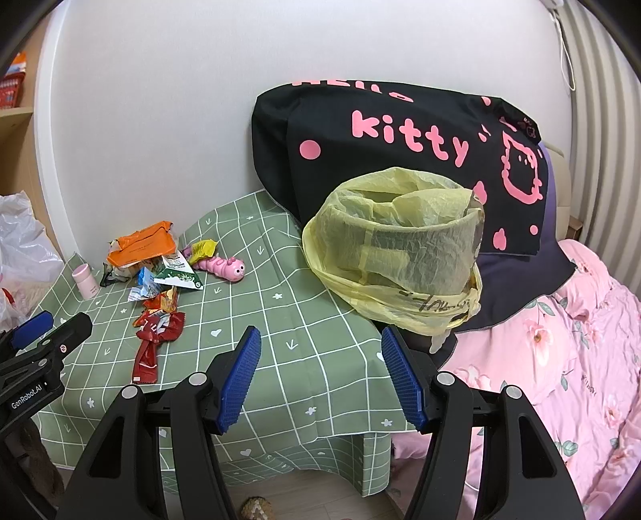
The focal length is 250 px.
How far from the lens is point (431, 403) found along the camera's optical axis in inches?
2.61

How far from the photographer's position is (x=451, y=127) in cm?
42.0

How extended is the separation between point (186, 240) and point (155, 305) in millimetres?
213

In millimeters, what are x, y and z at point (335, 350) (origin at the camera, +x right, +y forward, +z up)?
(16, 266, -92)

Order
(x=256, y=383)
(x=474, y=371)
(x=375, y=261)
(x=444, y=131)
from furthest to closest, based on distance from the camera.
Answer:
(x=444, y=131) → (x=474, y=371) → (x=375, y=261) → (x=256, y=383)

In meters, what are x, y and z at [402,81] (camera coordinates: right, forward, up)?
(0.202, 0.466, 0.467)

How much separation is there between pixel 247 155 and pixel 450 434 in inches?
21.24

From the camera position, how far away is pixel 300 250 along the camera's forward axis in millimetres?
390

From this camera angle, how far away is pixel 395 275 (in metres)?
0.27

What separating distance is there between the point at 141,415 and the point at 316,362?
8.48 inches

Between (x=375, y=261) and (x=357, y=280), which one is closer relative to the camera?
(x=375, y=261)

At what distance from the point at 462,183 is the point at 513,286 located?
13.06 inches

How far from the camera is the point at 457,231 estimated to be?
23.5cm

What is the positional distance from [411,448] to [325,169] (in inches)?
19.82

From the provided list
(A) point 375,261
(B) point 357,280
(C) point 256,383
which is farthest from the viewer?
(B) point 357,280

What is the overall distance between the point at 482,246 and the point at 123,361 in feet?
2.69

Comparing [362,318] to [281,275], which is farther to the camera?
[281,275]

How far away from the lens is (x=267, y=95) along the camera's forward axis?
0.39m

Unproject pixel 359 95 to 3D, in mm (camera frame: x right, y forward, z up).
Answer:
(74, 400, 341)

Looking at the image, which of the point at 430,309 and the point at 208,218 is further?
the point at 208,218

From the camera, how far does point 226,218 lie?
476 mm

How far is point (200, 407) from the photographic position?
63 millimetres

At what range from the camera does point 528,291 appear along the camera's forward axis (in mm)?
511
